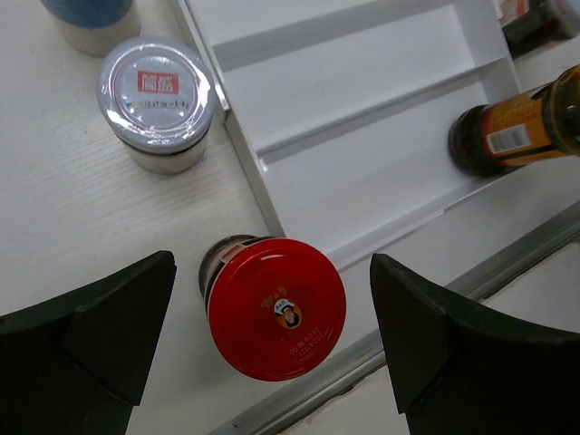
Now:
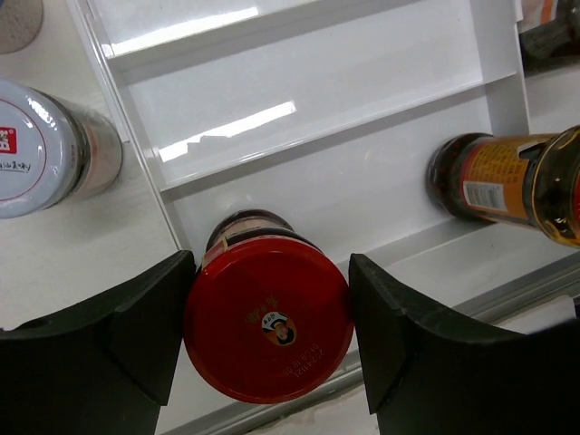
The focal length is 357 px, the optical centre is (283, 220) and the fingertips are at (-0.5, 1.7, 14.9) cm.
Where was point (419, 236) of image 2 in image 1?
[451, 194]
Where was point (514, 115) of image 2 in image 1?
[507, 90]
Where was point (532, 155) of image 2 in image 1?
[543, 95]
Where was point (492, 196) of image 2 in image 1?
[516, 136]
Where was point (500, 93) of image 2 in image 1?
[491, 78]
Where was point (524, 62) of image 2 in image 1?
[509, 47]
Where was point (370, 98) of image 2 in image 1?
[396, 83]
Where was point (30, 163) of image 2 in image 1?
[188, 102]
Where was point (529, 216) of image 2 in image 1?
[553, 139]
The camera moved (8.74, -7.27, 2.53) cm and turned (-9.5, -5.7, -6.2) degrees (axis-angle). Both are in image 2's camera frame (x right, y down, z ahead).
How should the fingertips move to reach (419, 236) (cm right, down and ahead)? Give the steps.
Same point in image 1: (451, 194)
Lens distortion: small
Corrected for the turn = (451, 194) rotated by (9.5, 5.7, 6.2) degrees = (507, 152)
Parallax in x = 507 - 419 = 88 px
Pixels from centre = 507 - 283 = 224 px
Depth = (focal length · move right - pixels from centre · move ahead) / parallax = (357 · 8.74 - 224 · 2.53) / 88 = (3120.18 - 566.72) / 88 = 2553.46 / 88 = 29.0 cm
Right of the camera = (x - centre x) · depth / focal length = (419 - 283) · 29.0 / 357 = 11.0 cm
Down from the camera = (y - centre y) · depth / focal length = (236 - 220) · 29.0 / 357 = 1.3 cm
Offset = (right, down, depth) - fingertips = (11.0, 1.3, 29.0) - (-0.5, 1.7, 14.9) = (11.5, -0.4, 14.1) cm
Between the fingers? no
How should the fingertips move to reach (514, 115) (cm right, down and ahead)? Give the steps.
Same point in image 1: (507, 90)
Lens distortion: small
Corrected for the turn = (507, 90) rotated by (9.5, 5.7, 6.2) degrees = (599, 37)
Parallax in x = 599 - 514 = 85 px
Pixels from centre = 599 - 283 = 316 px
Depth = (focal length · move right - pixels from centre · move ahead) / parallax = (357 · 8.74 - 316 · 2.53) / 85 = (3120.18 - 799.48) / 85 = 2320.7 / 85 = 27.3 cm
Right of the camera ≈ 17.9 cm
Down from the camera ≈ -8.2 cm
Offset = (right, down, depth) - fingertips = (17.9, -8.2, 27.3) - (-0.5, 1.7, 14.9) = (18.4, -9.9, 12.4) cm
Between the fingers? no
